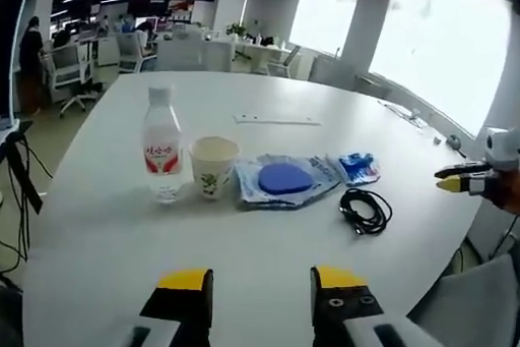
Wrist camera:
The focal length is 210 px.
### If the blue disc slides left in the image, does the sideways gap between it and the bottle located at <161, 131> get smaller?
yes

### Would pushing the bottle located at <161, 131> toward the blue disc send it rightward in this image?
yes

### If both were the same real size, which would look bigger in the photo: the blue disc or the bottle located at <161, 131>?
the bottle

